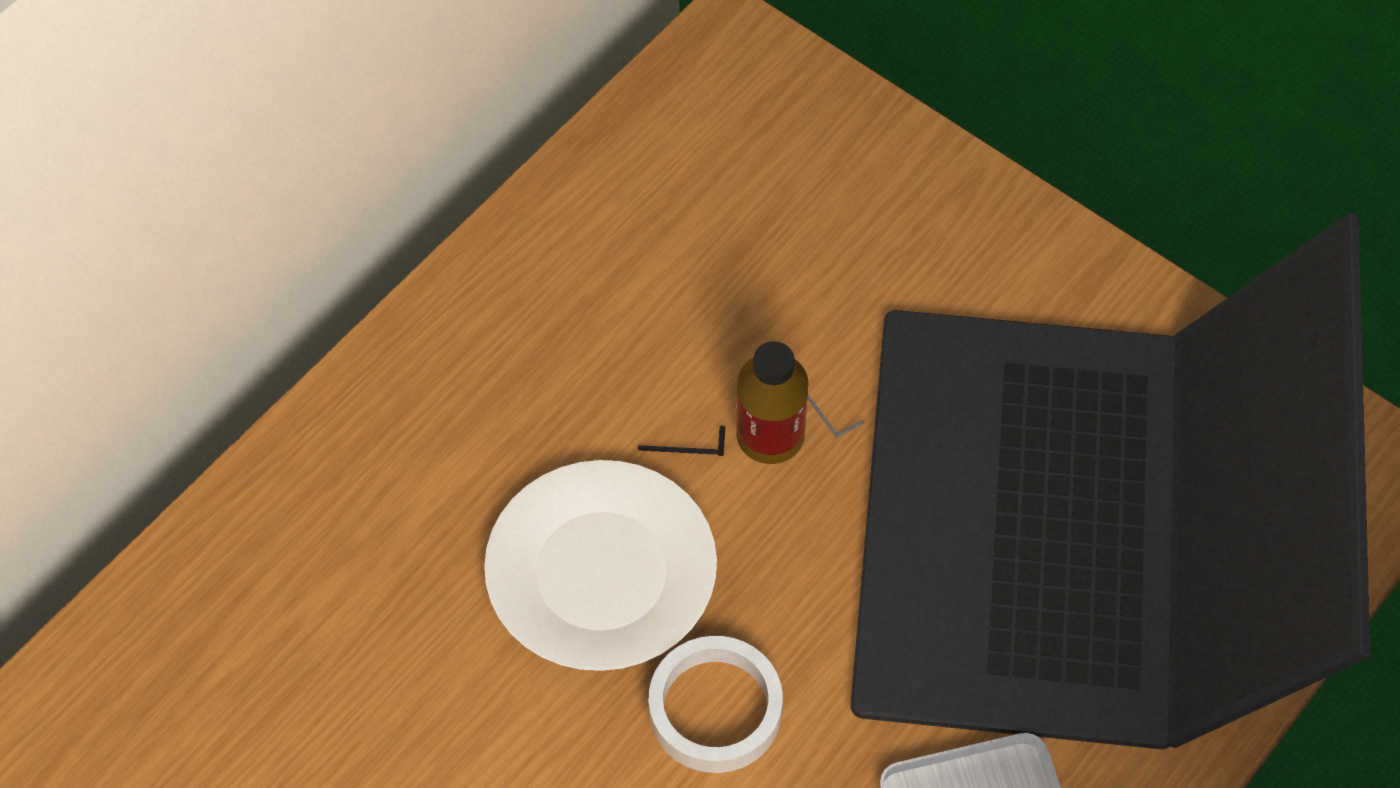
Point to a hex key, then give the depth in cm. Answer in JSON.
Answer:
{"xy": [829, 425], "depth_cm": 187.2}

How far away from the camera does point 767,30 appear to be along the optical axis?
2.06 metres

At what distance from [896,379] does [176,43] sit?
612mm

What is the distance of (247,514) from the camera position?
1.84m

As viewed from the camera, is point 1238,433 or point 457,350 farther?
point 457,350

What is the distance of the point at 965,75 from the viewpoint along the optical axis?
3.11m

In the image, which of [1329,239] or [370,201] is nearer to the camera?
[1329,239]

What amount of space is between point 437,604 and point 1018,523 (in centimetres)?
44.0

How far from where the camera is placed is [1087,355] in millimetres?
1892

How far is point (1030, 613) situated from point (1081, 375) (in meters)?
0.21

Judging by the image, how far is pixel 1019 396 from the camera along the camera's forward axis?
1873 millimetres

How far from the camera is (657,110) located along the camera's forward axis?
2.02 metres

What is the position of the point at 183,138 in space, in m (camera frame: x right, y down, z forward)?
(-0.359, -0.177, 1.680)

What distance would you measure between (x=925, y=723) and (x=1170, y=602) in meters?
0.21

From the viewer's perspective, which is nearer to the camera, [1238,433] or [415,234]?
[1238,433]

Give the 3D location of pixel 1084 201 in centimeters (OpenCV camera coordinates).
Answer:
(48.0, -24.0, 301.6)

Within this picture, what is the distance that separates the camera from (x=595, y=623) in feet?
5.87

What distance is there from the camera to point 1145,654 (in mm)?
1767
